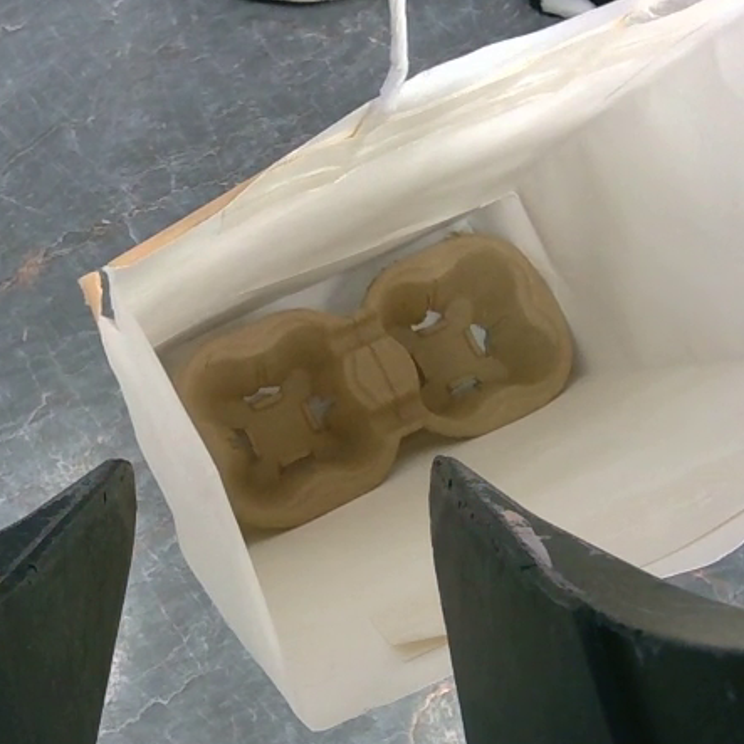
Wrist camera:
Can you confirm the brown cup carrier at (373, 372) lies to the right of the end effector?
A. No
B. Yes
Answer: B
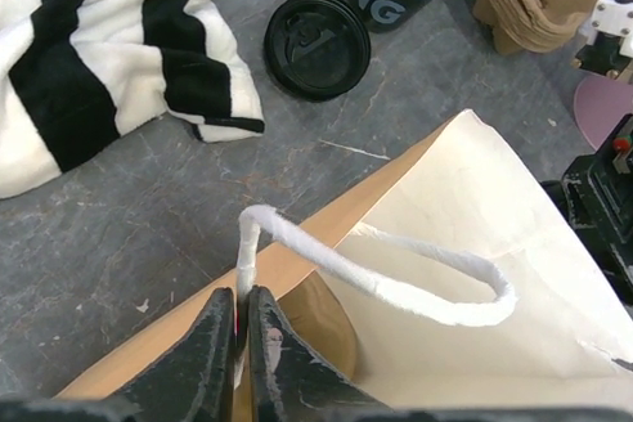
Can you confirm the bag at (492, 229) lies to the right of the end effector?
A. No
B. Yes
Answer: B
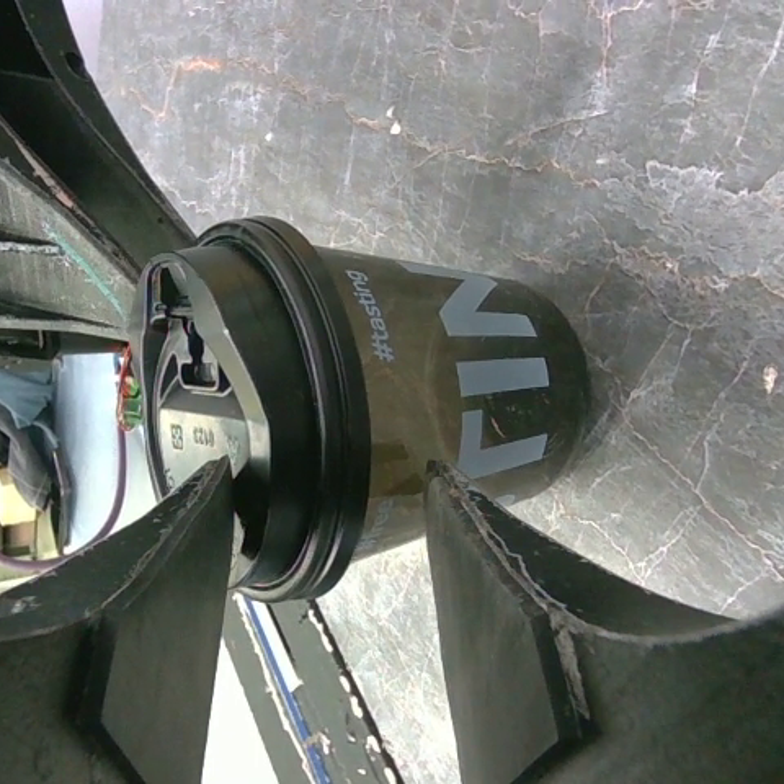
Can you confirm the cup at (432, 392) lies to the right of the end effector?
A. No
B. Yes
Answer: B
